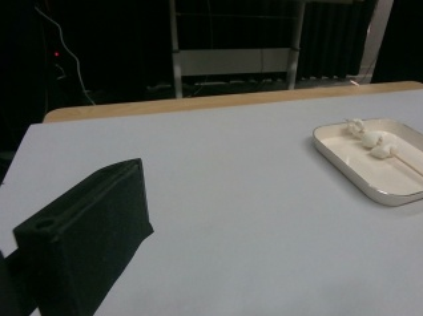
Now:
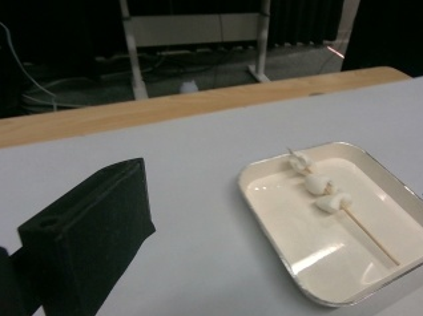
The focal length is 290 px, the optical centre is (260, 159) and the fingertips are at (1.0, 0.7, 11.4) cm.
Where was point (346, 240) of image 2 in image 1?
[398, 175]
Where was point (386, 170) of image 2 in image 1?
[422, 133]
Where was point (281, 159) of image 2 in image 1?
[340, 127]
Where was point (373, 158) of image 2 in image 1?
[411, 126]
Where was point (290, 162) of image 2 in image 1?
[349, 127]
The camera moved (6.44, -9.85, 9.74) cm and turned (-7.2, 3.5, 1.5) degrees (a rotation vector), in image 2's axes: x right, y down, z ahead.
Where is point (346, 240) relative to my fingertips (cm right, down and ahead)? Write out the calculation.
Same point in image 1: (398, 175)
Lens distortion: small
With the camera's turn undone = (398, 175) rotated by (7.2, -3.5, -1.5) degrees = (377, 135)
Disparity in y = 135 − 240 = -105 px
Pixels from centre = 135 − 159 = -24 px
Depth = (focal length × move down − pixels from centre × move ahead) / disparity = (290 × (-9.85) − (-24) × 9.74) / (-105) = (-2856.5 − (-233.76)) / (-105) = -2622.74 / (-105) = 25.0 cm
Right of the camera = (x − centre x) × depth / focal length = (346 − 260) × 25.0 / 290 = 7.4 cm
Down from the camera = (y − centre y) × depth / focal length = (240 − 159) × 25.0 / 290 = 7.0 cm
Offset = (right, down, depth) − fingertips = (7.4, 7.0, 25.0) − (1.0, 0.7, 11.4) = (6.4, 6.3, 13.6) cm
Between the fingers? no
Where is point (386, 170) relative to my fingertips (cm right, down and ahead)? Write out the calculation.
Same point in image 1: (422, 133)
Lens distortion: small
With the camera's turn undone = (422, 133) rotated by (7.2, -3.5, -1.5) degrees = (401, 93)
Disparity in y = 93 − 170 = -77 px
Pixels from centre = 93 − 159 = -66 px
Depth = (focal length × move down − pixels from centre × move ahead) / disparity = (290 × (-9.85) − (-66) × 9.74) / (-77) = (-2856.5 − (-642.84)) / (-77) = -2213.66 / (-77) = 28.7 cm
Right of the camera = (x − centre x) × depth / focal length = (386 − 260) × 28.7 / 290 = 12.5 cm
Down from the camera = (y − centre y) × depth / focal length = (170 − 159) × 28.7 / 290 = 1.1 cm
Offset = (right, down, depth) − fingertips = (12.5, 1.1, 28.7) − (1.0, 0.7, 11.4) = (11.5, 0.4, 17.3) cm
Between the fingers? no
